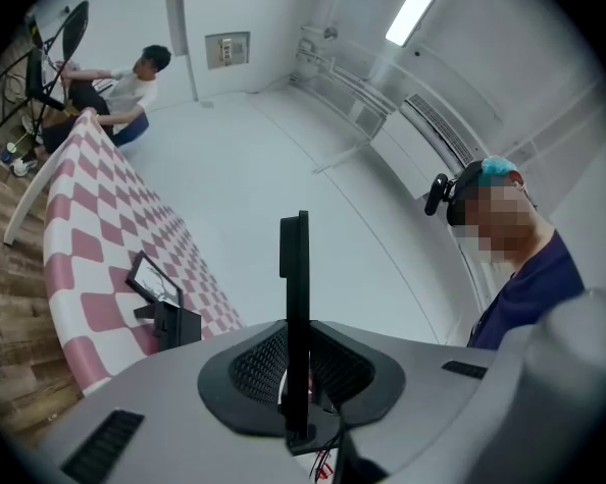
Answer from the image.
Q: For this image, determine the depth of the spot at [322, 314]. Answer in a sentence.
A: The camera is separated from the spot at [322, 314] by 108.4 cm.
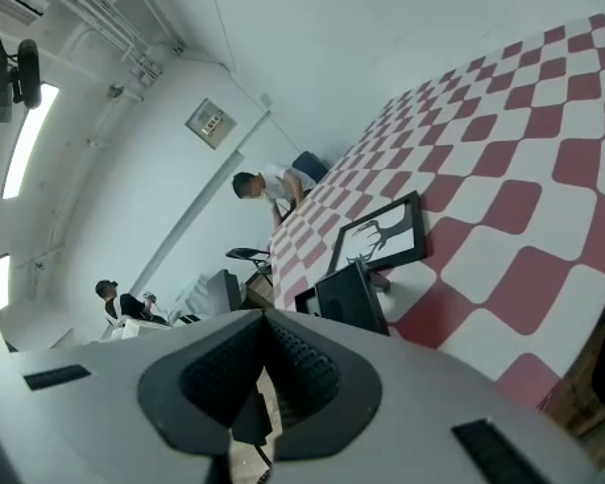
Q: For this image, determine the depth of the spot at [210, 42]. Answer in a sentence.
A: The camera is separated from the spot at [210, 42] by 135.0 cm.
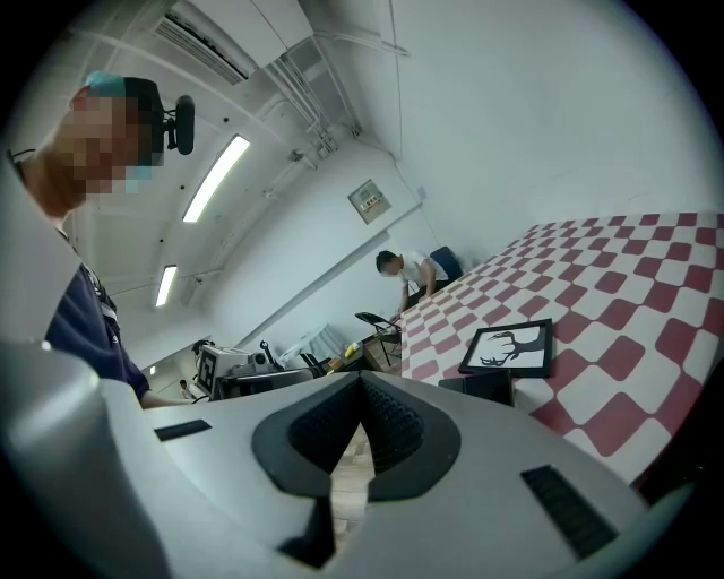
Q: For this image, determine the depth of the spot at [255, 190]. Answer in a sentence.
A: The camera is separated from the spot at [255, 190] by 232.1 cm.
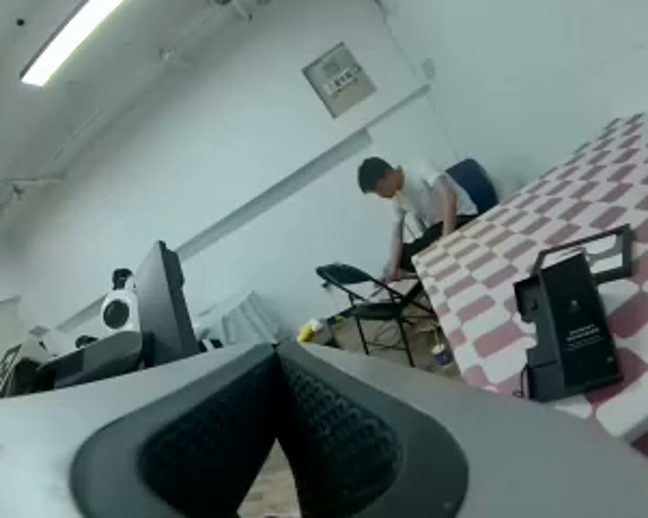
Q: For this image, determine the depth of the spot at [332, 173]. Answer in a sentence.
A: The camera is separated from the spot at [332, 173] by 280.7 cm.
